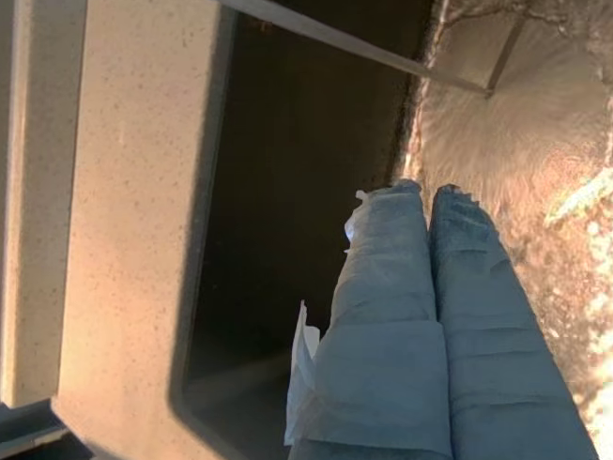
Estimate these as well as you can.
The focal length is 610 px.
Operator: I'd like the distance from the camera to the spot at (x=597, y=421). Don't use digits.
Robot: Eighteen inches
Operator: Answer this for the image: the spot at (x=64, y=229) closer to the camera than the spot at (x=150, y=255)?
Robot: No
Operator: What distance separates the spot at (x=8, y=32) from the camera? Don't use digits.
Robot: Eighteen inches
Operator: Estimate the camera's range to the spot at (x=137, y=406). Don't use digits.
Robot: Nineteen inches
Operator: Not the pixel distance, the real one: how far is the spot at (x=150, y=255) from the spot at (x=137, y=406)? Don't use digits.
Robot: Five inches
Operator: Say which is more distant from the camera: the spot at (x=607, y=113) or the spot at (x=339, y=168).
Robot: The spot at (x=339, y=168)
